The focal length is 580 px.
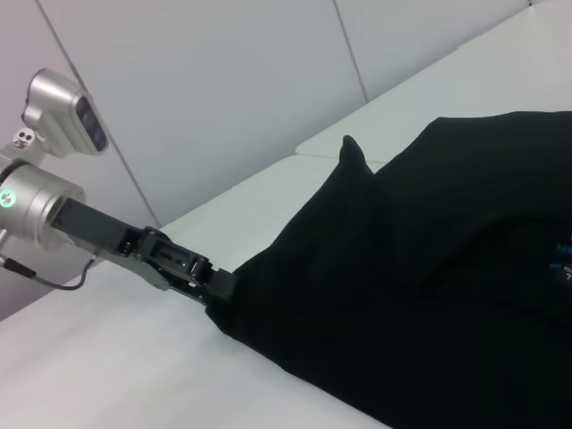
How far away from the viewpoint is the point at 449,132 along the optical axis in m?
0.687

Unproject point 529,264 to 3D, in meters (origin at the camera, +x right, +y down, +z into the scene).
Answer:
(0.168, 0.035, 0.403)

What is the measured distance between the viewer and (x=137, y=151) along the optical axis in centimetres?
82.0

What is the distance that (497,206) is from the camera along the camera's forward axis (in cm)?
49.0

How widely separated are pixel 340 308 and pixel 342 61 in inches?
23.49

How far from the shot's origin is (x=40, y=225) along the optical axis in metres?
0.460

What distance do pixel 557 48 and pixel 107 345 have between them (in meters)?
0.703

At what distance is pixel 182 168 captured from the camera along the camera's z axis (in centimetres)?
85.5

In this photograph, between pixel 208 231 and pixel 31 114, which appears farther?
pixel 208 231

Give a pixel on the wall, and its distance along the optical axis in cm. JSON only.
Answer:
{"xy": [228, 73], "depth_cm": 86.0}

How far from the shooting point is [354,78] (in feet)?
3.161

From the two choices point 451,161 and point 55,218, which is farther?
point 451,161

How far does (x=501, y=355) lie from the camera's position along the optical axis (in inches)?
13.23

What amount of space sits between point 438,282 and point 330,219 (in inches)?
7.22

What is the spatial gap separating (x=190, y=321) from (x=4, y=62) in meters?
0.433

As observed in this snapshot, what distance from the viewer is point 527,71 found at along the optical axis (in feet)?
2.565

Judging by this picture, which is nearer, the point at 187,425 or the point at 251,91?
the point at 187,425

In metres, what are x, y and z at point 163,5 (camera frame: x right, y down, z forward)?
(-0.165, -0.282, 0.801)
